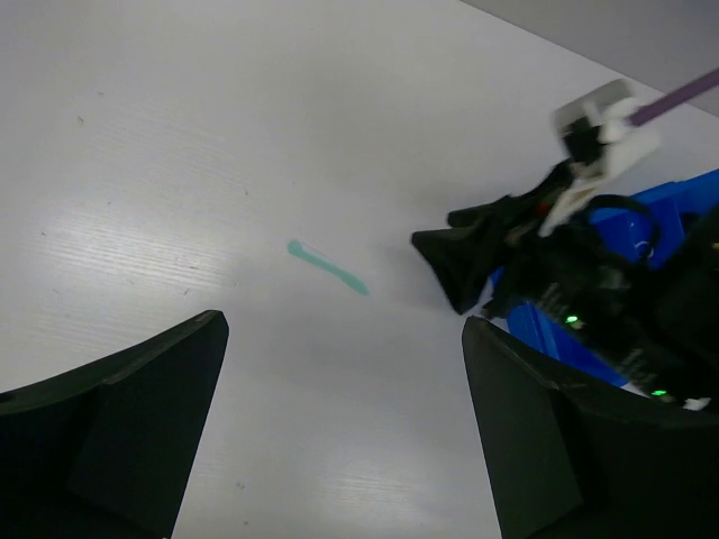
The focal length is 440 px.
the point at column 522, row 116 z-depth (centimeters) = 56.7
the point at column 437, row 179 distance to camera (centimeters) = 53.2
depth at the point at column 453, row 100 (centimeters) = 54.0
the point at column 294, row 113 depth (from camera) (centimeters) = 48.5
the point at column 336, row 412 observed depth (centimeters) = 49.2
